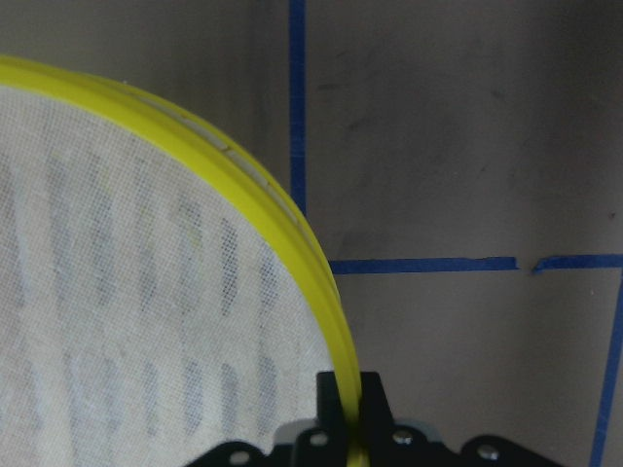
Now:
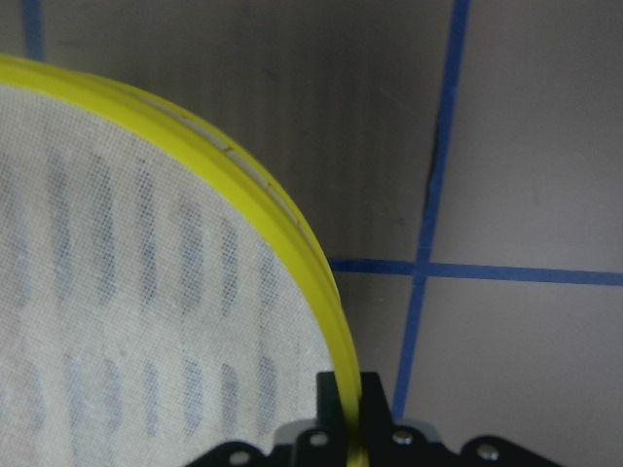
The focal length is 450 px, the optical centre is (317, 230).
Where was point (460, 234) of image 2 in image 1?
out of view
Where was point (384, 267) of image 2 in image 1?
[597, 262]
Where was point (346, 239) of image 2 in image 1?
[561, 239]
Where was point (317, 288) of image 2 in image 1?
moved
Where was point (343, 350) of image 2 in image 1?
moved
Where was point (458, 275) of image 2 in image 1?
out of view
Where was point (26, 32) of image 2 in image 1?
[290, 80]
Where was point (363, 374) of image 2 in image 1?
on the gripper
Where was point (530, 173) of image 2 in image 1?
out of view
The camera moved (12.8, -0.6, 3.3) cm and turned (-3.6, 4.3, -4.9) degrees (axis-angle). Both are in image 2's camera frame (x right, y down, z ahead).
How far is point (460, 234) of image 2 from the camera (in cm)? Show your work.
In image 1: out of view, so can't triangulate
Depth by eye ≈ 30.1 cm
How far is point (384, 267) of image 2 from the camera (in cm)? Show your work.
In image 1: (597, 262)
Lens distortion: small
With the camera's turn undone = (597, 262) rotated by (3.6, -4.3, 4.9) degrees = (549, 254)
Shift in x = 549 - 384 = 165 px
Pixels from centre = 549 - 317 = 232 px
Depth = (focal length · move right - pixels from centre · move ahead) / shift = (450 · 12.8 - 232 · 3.3) / 165 = (5760 - 765.6) / 165 = 4994.4 / 165 = 30.3 cm
